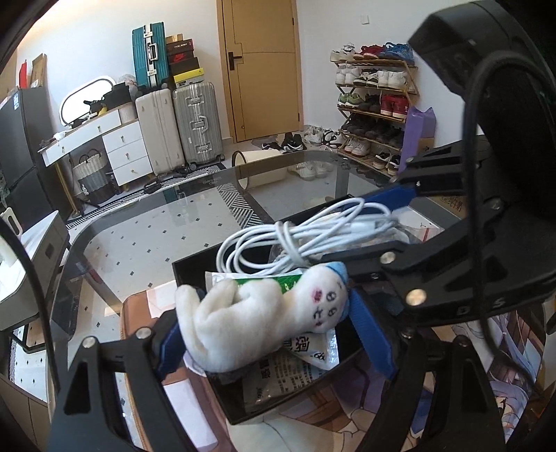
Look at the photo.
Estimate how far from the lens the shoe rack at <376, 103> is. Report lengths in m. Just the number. 1.27
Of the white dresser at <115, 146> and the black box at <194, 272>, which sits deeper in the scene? white dresser
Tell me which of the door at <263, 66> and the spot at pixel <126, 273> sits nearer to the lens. spot at pixel <126, 273>
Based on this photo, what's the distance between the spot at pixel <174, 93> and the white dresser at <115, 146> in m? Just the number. 0.64
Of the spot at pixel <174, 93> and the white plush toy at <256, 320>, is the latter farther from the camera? No.
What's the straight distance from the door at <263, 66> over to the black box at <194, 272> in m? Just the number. 2.46
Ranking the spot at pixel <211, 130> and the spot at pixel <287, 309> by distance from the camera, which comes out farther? spot at pixel <211, 130>
